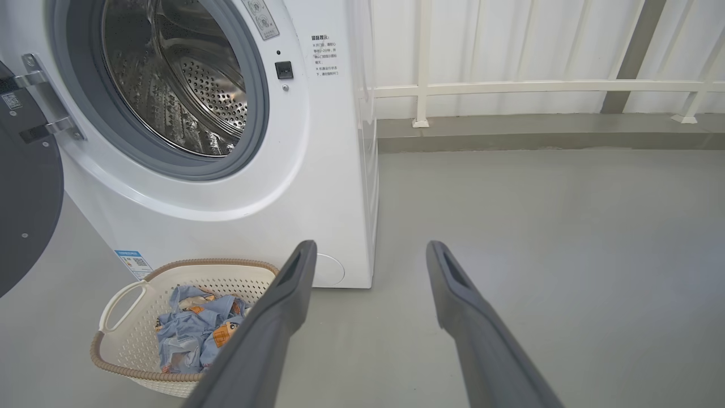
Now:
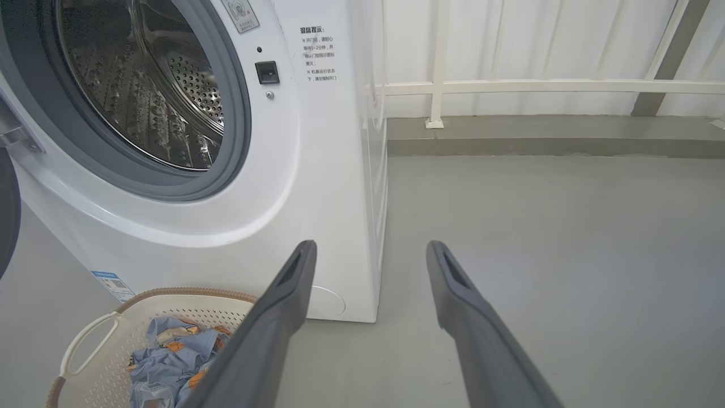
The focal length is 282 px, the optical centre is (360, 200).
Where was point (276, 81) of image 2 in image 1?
[291, 77]
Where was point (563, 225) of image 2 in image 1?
[534, 208]
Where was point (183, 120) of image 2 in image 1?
[194, 118]
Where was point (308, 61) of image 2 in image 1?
[317, 60]
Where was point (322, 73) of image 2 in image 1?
[327, 69]
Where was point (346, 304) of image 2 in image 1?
[345, 271]
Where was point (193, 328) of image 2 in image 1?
[211, 297]
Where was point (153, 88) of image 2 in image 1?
[168, 89]
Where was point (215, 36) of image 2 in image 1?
[244, 42]
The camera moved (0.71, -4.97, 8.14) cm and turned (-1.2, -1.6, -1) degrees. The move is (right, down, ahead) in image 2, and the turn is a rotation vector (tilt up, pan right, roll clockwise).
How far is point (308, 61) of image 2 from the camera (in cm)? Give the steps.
Match in image 1: (317, 60)
Lens distortion: small
With the camera's turn undone = (317, 60) rotated by (1.2, 1.6, 1) degrees = (327, 52)
Disparity in x = 327 - 308 = 19 px
Pixels from centre = 327 - 360 = -33 px
Depth = (focal length * move right - pixels from centre * move ahead) / disparity = (282 * 0.71 - (-33) * 8.14) / 19 = (200.22 - (-268.62)) / 19 = 468.84 / 19 = 24.7 cm
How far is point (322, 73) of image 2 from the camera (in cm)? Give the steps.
Match in image 1: (327, 69)
Lens distortion: small
With the camera's turn undone = (327, 69) rotated by (1.2, 1.6, 1) degrees = (337, 62)
Disparity in x = 337 - 322 = 15 px
Pixels from centre = 337 - 360 = -23 px
Depth = (focal length * move right - pixels from centre * move ahead) / disparity = (282 * 0.71 - (-23) * 8.14) / 15 = (200.22 - (-187.22)) / 15 = 387.44 / 15 = 25.8 cm
